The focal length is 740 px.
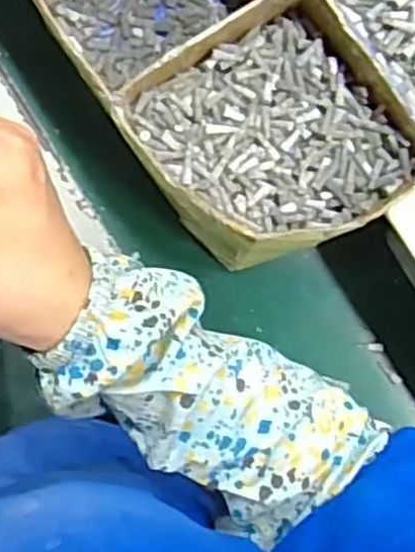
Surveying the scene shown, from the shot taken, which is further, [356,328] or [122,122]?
[356,328]

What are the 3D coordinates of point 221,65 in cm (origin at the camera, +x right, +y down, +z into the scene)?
(0.8, -13.0, 44.9)

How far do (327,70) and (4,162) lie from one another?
0.266 metres

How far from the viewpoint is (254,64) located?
45.0cm

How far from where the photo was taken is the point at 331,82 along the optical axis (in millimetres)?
455

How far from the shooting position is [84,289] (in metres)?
0.281

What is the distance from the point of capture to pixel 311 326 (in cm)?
54.7

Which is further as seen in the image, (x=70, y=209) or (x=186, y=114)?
(x=70, y=209)

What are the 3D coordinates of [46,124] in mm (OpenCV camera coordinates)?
(-118, -111, 528)

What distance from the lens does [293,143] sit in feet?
1.496

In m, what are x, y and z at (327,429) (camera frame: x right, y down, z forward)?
(0.053, 0.068, 0.340)

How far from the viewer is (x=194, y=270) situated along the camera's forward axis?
0.539 m

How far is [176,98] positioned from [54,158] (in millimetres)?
127

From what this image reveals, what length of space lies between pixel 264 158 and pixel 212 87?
54 mm

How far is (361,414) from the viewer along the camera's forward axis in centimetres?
35.0

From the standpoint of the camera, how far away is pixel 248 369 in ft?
1.088

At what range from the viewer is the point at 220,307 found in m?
0.545

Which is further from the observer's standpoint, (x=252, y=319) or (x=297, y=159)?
(x=252, y=319)

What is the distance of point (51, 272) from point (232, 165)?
194 millimetres

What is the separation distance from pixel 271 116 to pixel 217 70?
0.044 m

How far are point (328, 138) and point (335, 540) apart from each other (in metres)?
0.241
